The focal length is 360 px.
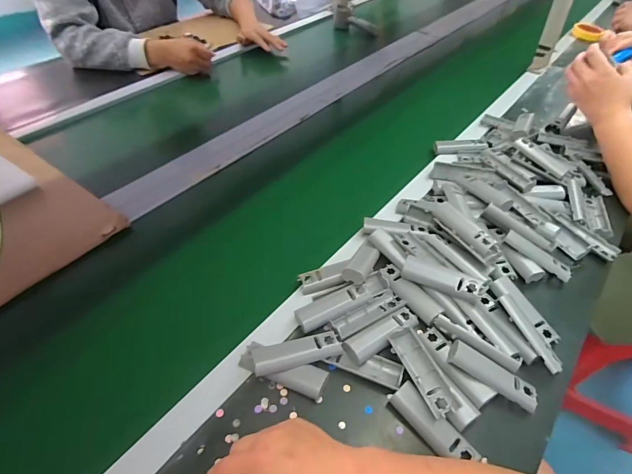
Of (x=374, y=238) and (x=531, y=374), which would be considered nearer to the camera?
(x=531, y=374)

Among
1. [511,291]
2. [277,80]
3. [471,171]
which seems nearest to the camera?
[511,291]

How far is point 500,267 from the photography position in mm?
523

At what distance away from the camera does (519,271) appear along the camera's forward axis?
518mm

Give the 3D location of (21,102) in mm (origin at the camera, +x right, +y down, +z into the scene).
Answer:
(-882, -400, 1147)

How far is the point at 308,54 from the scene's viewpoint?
1.329m

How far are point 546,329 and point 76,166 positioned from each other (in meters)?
1.323

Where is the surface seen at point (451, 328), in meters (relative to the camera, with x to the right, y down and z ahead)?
(0.169, 0.115, 0.440)

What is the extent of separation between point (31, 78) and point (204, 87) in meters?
0.613

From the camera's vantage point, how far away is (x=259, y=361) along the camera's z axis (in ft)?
1.301

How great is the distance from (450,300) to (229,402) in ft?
0.991

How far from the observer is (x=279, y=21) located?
1.364m

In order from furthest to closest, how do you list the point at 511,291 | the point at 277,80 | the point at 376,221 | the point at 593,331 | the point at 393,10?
the point at 393,10
the point at 277,80
the point at 593,331
the point at 376,221
the point at 511,291

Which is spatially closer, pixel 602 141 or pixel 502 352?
pixel 502 352

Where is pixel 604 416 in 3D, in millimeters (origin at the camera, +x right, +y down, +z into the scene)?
(901, 560, 1067)

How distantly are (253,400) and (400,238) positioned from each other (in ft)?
0.988

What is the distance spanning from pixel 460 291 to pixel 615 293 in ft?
1.663

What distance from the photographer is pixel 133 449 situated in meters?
0.368

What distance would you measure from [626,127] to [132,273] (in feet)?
3.086

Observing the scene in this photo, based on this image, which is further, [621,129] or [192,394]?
[621,129]

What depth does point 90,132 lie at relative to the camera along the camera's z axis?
1224 millimetres

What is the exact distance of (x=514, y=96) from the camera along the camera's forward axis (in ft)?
3.080

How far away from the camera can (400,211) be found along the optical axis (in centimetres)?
61.5
